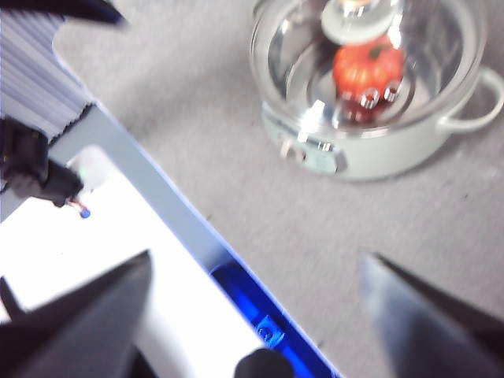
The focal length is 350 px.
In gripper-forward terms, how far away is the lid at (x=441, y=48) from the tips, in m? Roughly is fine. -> The lid at (x=441, y=48): 0.33 meters.
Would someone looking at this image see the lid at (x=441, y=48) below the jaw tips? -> No.
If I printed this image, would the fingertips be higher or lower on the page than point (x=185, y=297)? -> The fingertips are higher in the image.
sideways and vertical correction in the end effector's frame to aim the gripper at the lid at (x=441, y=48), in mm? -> Move 214 millimeters to the right and 74 millimeters up.
